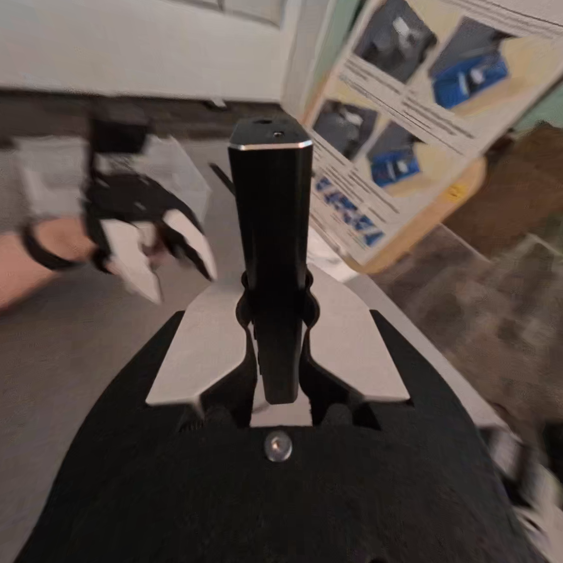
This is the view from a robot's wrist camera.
Query: What's the distance to the spot at column 528, row 13 from the camera position?
A) 103 mm
B) 161 mm
C) 253 mm
Result: C
Query: How far would I have to move to get from the instruction poster near column 411, row 137 to the spot at column 172, row 167 in a straight line?
A) 554 mm
B) 811 mm
Result: A
Query: How far into the scene is the instruction poster near column 411, row 137, counting from the camera?
A) 745 mm
B) 346 mm
Result: B
Query: Which object, the spot at column 442, row 29 or the long black USB hub near column 271, row 237, has more distance to the camera?
A) the long black USB hub near column 271, row 237
B) the spot at column 442, row 29
Result: B
